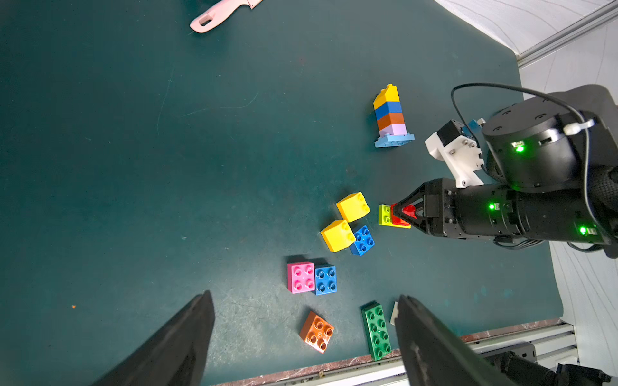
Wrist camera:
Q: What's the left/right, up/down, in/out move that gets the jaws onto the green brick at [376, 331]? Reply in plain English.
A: 10.3 centimetres to the right, 22.7 centimetres down and 12.9 centimetres forward, gripper frame.
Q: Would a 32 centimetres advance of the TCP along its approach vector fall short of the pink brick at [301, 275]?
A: No
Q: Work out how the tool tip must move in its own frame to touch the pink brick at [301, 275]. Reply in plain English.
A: In the end effector's own frame, reaching the pink brick at [301, 275] takes a move of 0.5 centimetres to the left, 12.9 centimetres down and 13.7 centimetres forward.
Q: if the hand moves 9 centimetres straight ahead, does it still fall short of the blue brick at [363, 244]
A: Yes
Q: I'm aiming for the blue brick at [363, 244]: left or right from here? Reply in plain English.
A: That's right.
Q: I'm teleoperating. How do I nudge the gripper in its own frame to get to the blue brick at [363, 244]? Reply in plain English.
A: The hand-frame displacement from the fingertips to the blue brick at [363, 244] is 8.5 centimetres to the right, 12.2 centimetres down and 18.3 centimetres forward.
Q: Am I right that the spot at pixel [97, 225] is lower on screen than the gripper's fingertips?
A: No.
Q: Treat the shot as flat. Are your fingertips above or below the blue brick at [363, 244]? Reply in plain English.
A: The fingertips appear below the blue brick at [363, 244] in the shot.
